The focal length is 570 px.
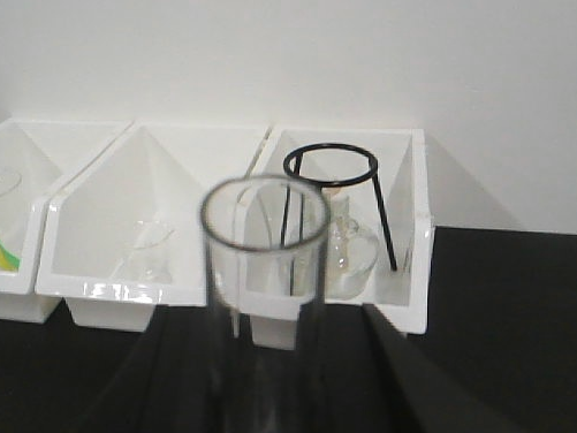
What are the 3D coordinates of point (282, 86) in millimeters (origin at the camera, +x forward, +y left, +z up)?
(578, 6, 132)

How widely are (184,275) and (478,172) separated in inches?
12.38

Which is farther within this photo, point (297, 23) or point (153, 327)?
point (297, 23)

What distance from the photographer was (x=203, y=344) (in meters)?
0.100

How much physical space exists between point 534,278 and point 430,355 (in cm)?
15.7

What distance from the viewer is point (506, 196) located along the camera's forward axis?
60.0cm

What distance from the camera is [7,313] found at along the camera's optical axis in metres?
0.507

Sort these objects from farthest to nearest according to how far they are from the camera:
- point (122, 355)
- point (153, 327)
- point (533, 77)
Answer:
1. point (533, 77)
2. point (122, 355)
3. point (153, 327)

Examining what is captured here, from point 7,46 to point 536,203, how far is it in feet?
1.910

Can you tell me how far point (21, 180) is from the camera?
0.578 meters

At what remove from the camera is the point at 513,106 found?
0.553m

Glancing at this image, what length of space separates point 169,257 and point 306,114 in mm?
204

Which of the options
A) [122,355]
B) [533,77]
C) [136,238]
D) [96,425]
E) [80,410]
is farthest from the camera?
[136,238]

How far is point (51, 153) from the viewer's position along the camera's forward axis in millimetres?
647

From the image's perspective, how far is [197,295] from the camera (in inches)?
17.30

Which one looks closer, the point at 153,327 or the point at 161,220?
the point at 153,327

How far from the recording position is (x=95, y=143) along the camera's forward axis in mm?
626

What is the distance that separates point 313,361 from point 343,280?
16.40 inches

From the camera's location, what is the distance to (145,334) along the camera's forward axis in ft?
0.338

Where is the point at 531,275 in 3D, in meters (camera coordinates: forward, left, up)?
(0.560, -0.230, -0.056)

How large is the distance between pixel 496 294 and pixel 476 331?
59 mm

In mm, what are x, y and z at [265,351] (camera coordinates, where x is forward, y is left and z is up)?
(96, 4, -22)

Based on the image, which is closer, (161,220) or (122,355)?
(122,355)
